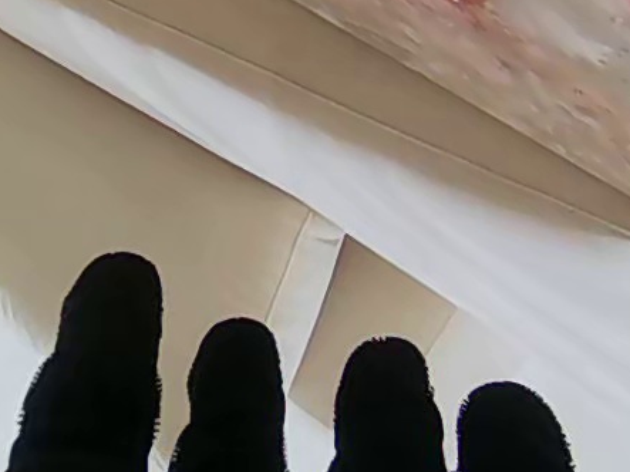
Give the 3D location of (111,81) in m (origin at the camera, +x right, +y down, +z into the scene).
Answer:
(-0.167, -0.127, 0.614)

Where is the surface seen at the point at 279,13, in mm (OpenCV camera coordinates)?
(-31, -179, 621)

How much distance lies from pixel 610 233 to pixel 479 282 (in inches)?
3.52

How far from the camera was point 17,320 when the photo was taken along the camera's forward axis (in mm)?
603

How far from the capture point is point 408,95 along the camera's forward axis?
1.931 ft

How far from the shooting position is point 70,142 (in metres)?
0.648

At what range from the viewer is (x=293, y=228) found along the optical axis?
59.7 centimetres

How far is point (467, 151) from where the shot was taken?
1.888 feet

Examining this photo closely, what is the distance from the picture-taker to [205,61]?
1.950ft

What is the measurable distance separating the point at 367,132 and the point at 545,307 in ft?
0.555

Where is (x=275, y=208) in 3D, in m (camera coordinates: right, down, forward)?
(-0.033, -0.022, 0.604)

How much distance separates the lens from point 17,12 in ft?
2.151

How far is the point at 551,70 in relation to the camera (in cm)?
43.7

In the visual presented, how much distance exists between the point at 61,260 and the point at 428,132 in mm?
304

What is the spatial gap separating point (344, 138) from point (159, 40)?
0.547 ft

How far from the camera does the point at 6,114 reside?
66.6 centimetres
